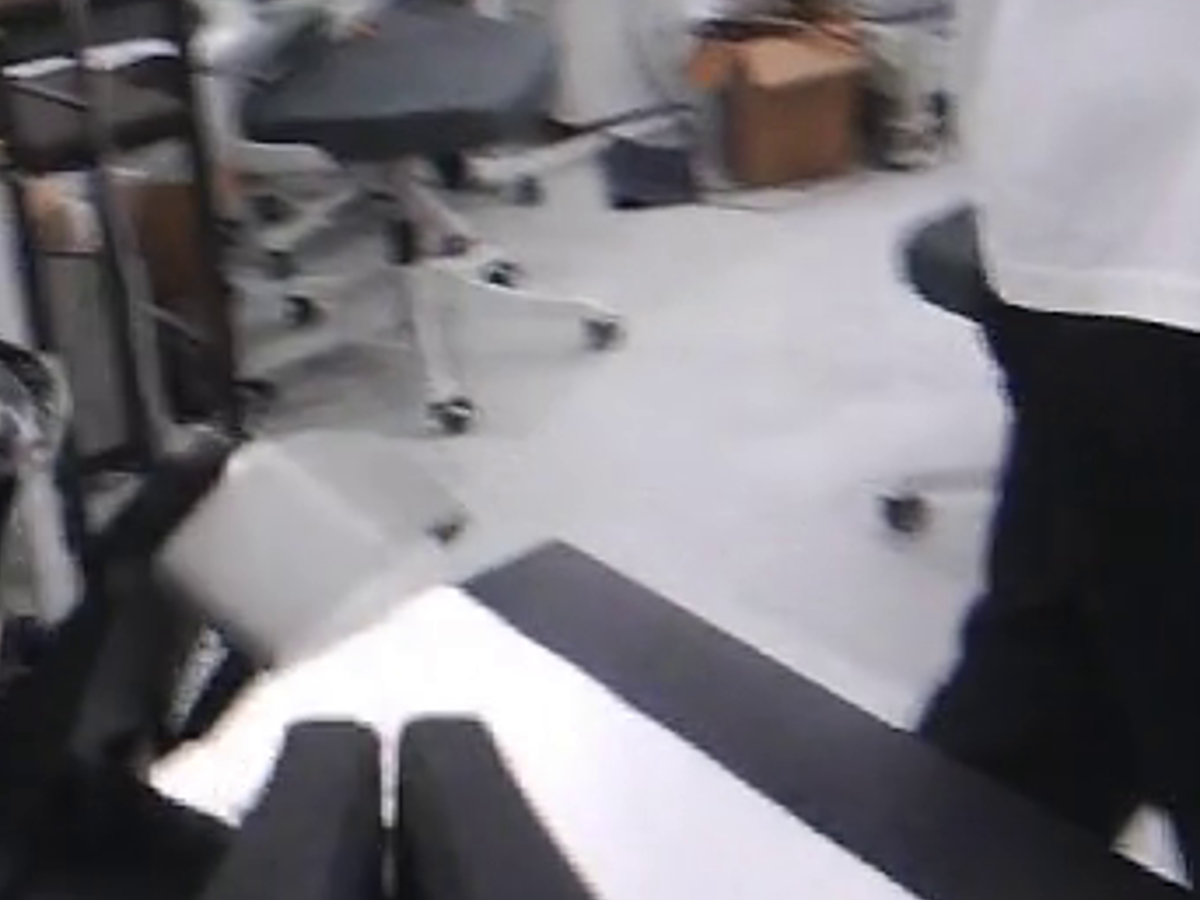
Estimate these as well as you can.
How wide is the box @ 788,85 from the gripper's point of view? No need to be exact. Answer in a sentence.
From the image, the width of the box @ 788,85 is estimated at 25 cm.

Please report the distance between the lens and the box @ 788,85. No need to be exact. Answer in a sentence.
From where the picture was taken, the box @ 788,85 is about 319 cm away.

